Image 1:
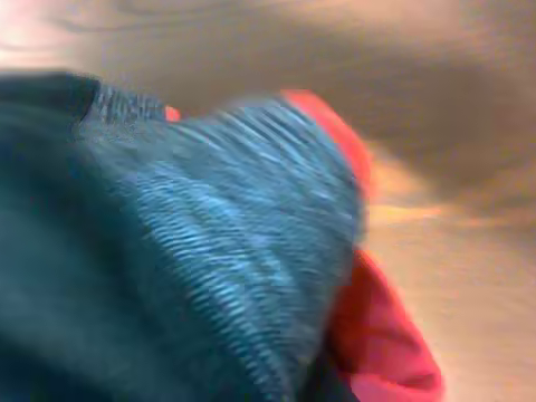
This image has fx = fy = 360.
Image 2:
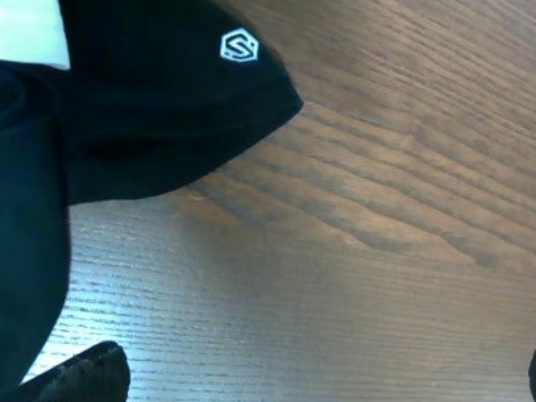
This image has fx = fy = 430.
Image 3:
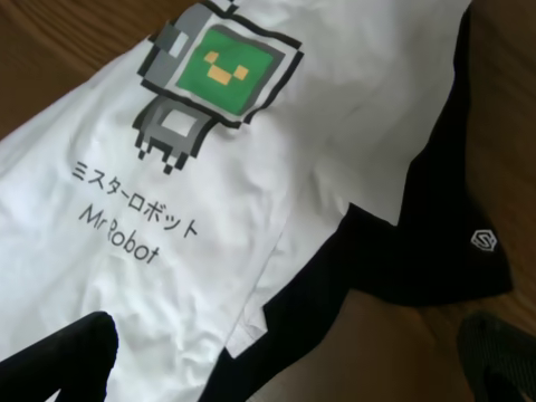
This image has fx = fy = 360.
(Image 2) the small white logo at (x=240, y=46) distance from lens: 204 millimeters.
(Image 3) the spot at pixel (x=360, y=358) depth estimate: 264 millimeters.
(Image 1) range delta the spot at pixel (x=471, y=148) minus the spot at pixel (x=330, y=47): -48 millimeters.
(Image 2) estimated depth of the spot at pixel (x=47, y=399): 74 millimeters.
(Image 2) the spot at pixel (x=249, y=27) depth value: 217 millimeters.
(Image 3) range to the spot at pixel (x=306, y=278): 258 millimeters.
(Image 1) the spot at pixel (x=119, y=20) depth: 361 millimeters.
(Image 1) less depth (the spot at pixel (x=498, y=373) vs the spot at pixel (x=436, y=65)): The spot at pixel (x=498, y=373).
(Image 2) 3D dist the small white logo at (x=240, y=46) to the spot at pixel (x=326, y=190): 85 millimeters.
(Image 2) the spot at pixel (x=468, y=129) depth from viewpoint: 258 millimeters.
